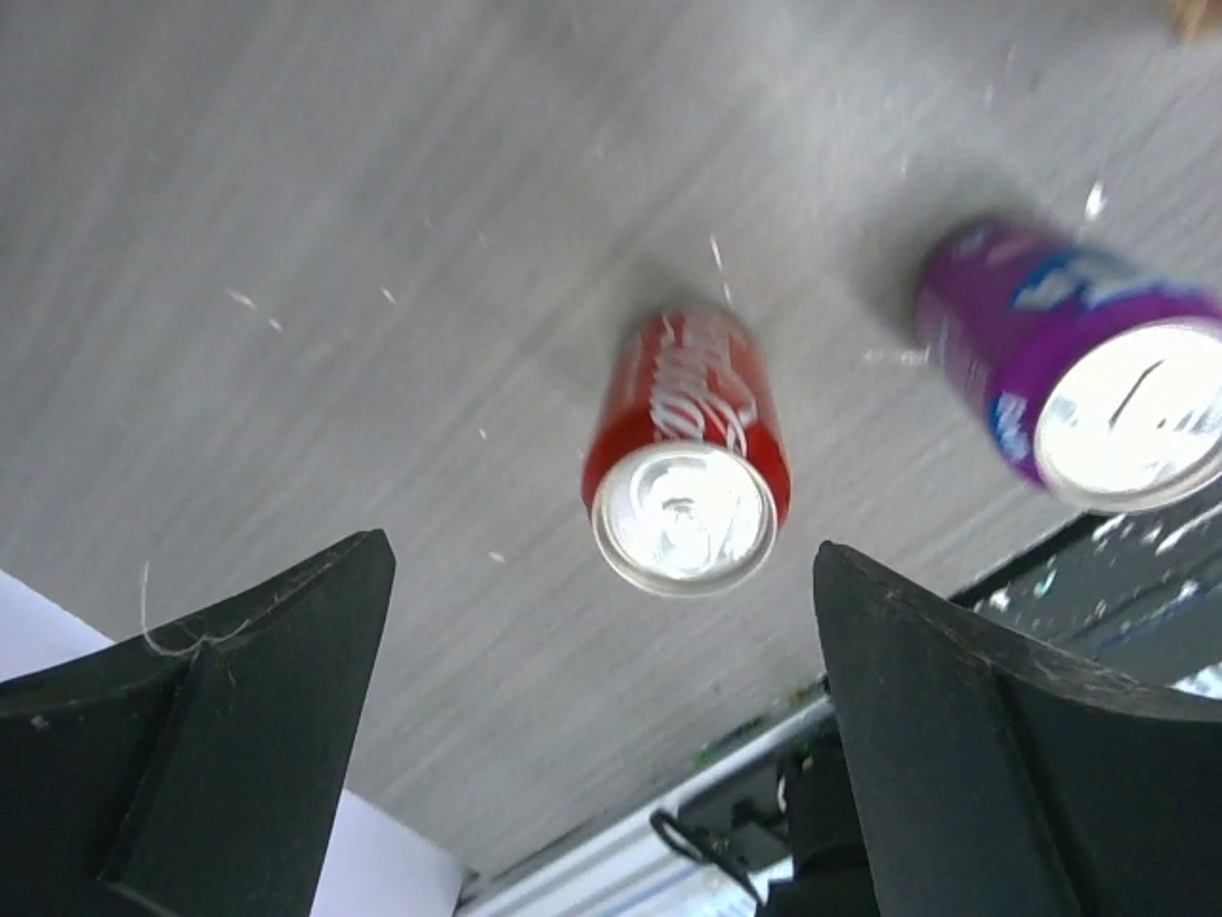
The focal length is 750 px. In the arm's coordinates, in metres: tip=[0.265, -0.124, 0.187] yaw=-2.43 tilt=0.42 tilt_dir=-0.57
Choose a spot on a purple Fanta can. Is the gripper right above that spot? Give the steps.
Purple Fanta can: at (1083, 354)
Spot straight below the gripper: (642, 371)
Offset right in the picture ≈ 0.113 m
Offset up in the picture ≈ 0.024 m
Picture right, in the arm's axes = (cos(yaw), sin(yaw)) = (cos(-2.43), sin(-2.43)) = (-0.757, -0.653)
Picture up, in the arm's axes = (-sin(yaw), cos(yaw)) = (0.653, -0.757)
Move = offset right × picture right + offset up × picture up = 0.113 × (-0.757, -0.653) + 0.024 × (0.653, -0.757) = (-0.070, -0.092) m
New position = tip + move = (0.265, -0.124) + (-0.070, -0.092) = (0.195, -0.216) m
Length of the move = √((-0.070)² + (-0.092)²) = 0.116 m
Lined up (within 0.02 m)? 0.116 ≥ 0.02, so no
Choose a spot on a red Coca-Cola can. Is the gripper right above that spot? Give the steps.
Red Coca-Cola can: at (684, 482)
Spot straight below the gripper: (642, 371)
Offset right in the picture ≈ 0.016 m
Offset up in the picture ≈ -0.019 m
Picture right, in the arm's axes = (cos(yaw), sin(yaw)) = (cos(-2.43), sin(-2.43)) = (-0.757, -0.653)
Picture up, in the arm's axes = (-sin(yaw), cos(yaw)) = (0.653, -0.757)
Move = offset right × picture right + offset up × picture up = 0.016 × (-0.757, -0.653) + (-0.019) × (0.653, -0.757) = (-0.025, 0.004) m
New position = tip + move = (0.265, -0.124) + (-0.025, 0.004) = (0.240, -0.120) m
Length of the move = √((-0.025)² + 0.004²) = 0.025 m
Lined up (within 0.02 m)? 0.025 ≥ 0.02, so no
